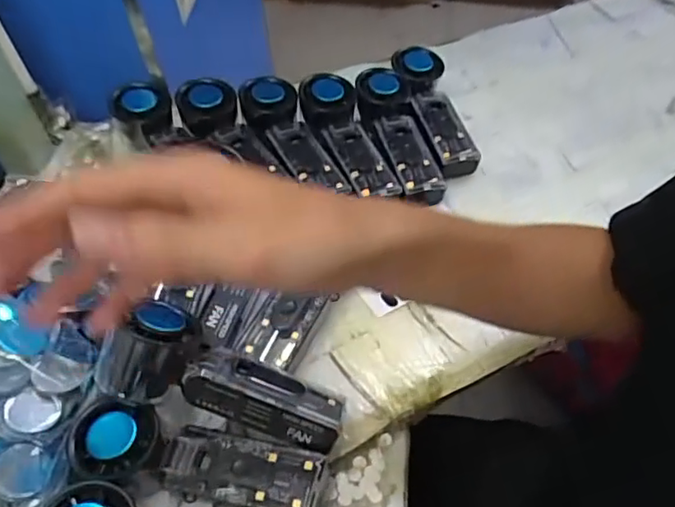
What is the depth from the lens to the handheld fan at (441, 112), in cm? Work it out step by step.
Opposite edges: (409, 47), (469, 175)
True size parallel to the image plane ≈ 14.3 cm
Size in the image = sqrt((469 - 409)^2 + (175 - 47)^2) = 141 px
Focal length ≈ 590 px
Depth = focal length * true size / size in the image = 590 * 14.3 / 141 = 59.8 cm
